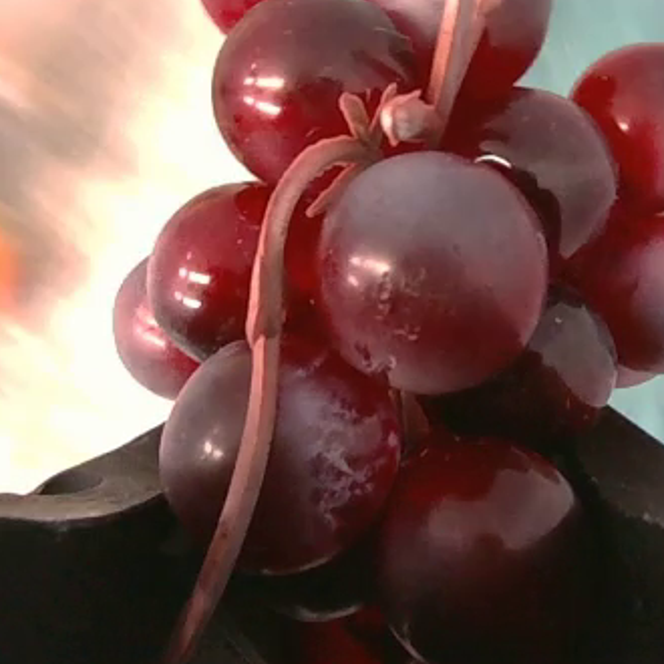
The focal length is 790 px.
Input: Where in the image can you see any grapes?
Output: (425, 264)
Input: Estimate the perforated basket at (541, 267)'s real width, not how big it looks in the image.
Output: Not in view
